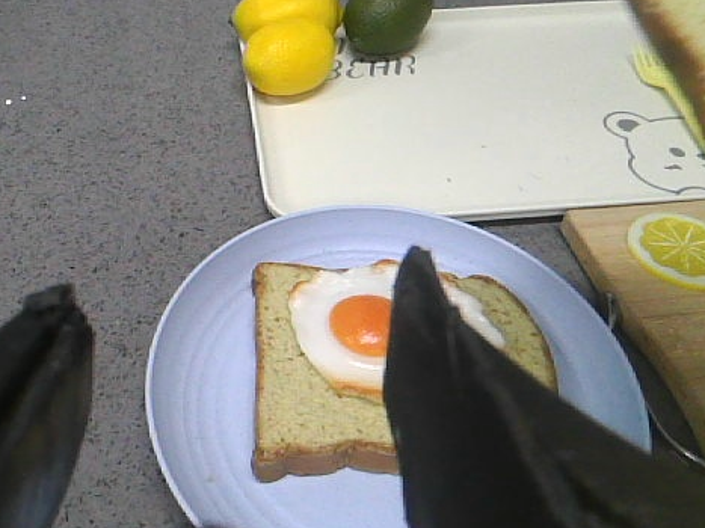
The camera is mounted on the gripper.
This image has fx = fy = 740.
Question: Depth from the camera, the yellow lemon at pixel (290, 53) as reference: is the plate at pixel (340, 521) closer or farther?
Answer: closer

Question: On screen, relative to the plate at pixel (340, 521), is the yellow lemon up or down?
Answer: up

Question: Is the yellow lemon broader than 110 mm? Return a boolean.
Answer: false

